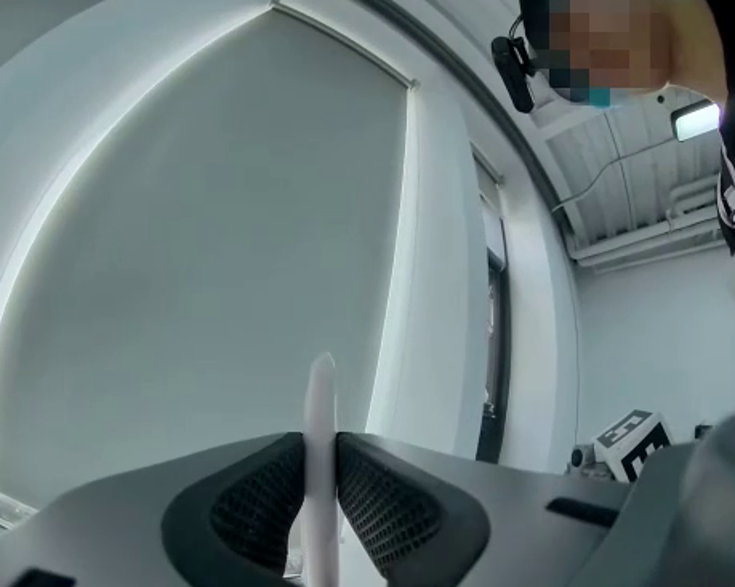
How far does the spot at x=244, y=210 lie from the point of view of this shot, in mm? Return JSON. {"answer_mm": 449}
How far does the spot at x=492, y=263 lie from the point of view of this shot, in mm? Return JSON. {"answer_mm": 1314}
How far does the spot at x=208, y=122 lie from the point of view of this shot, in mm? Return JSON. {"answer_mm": 434}
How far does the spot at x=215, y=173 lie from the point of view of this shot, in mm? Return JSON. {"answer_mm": 425}
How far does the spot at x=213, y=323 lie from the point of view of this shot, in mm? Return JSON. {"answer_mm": 370}
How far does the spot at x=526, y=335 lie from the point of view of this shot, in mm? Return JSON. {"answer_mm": 1165}
